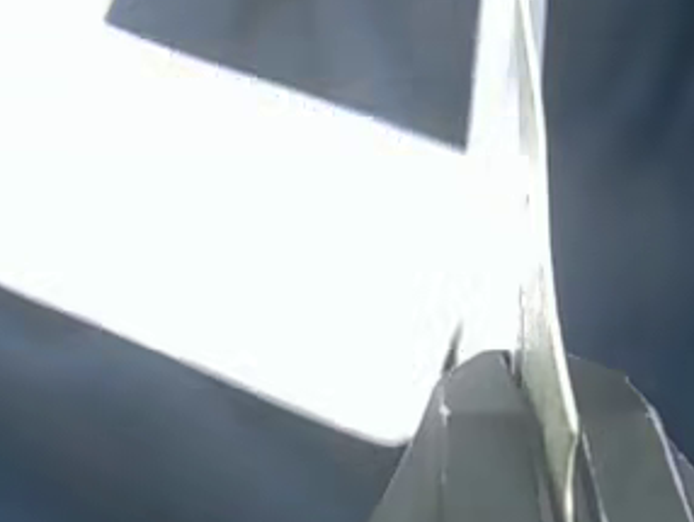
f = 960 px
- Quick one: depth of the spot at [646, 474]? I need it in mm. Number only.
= 69
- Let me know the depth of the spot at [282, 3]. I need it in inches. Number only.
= 8.1
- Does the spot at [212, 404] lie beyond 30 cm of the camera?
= Nope
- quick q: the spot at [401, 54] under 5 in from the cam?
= Nope
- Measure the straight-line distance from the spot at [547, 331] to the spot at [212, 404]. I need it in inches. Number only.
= 2.6
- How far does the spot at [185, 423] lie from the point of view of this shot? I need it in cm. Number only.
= 13.6
